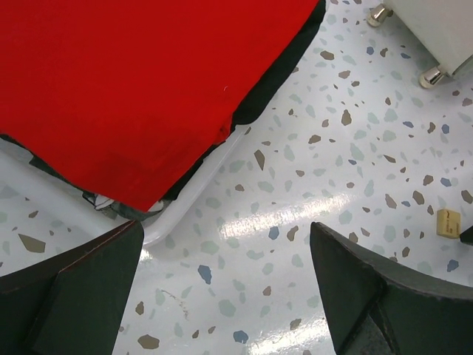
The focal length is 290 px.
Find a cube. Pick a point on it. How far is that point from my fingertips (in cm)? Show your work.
Where the fingertips would meet: pixel (225, 227), depth: about 14.8 cm
Cube: pixel (448, 222), depth: about 35.0 cm
Forward = object depth - fingertip depth = 35.0 - 14.8 = 20.2 cm
Right of the fingertips: about 26.4 cm
Down from the fingertips: about 2.8 cm
Distance = sqrt(forward^2 + right^2 + down^2) = sqrt(20.2^2 + 26.4^2 + 2.8^2) = 33.4 cm
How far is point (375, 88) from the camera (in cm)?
41.1
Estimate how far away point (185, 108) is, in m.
0.191
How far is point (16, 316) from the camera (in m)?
0.064
